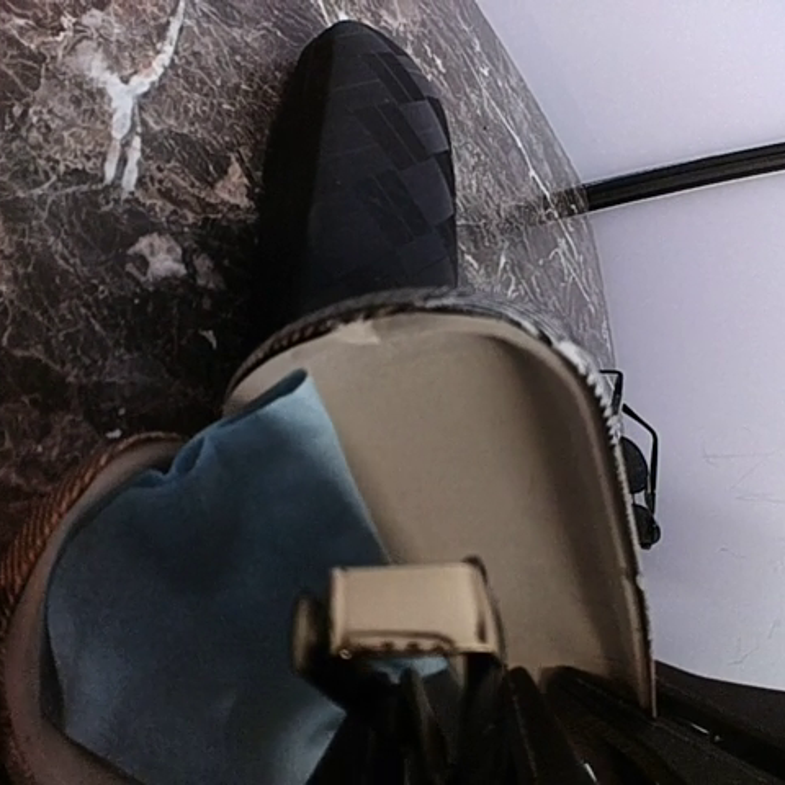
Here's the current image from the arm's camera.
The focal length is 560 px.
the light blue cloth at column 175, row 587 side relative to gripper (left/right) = left
